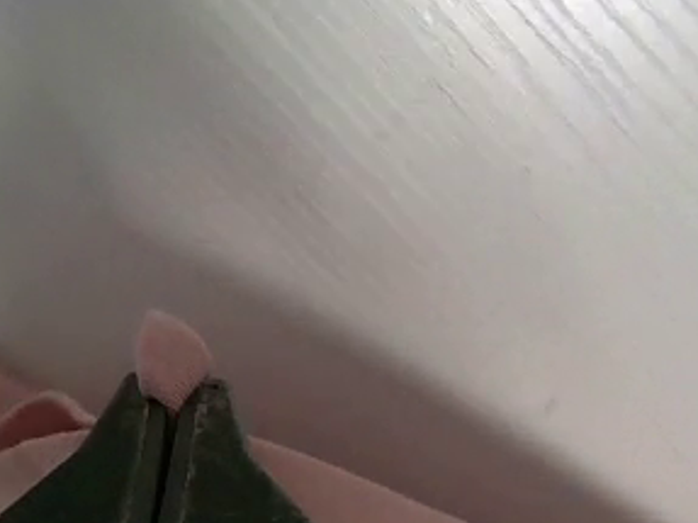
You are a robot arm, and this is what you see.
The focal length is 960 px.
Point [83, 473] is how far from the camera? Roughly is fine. 10 centimetres.
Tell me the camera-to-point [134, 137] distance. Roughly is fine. 20 centimetres.
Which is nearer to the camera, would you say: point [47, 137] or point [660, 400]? Point [47, 137].
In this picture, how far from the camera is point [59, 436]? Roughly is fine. 22 centimetres.
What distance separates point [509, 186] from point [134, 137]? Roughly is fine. 8 centimetres.
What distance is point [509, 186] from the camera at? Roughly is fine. 22 centimetres.
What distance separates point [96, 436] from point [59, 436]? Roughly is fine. 12 centimetres.
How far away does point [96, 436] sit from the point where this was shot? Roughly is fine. 11 centimetres.
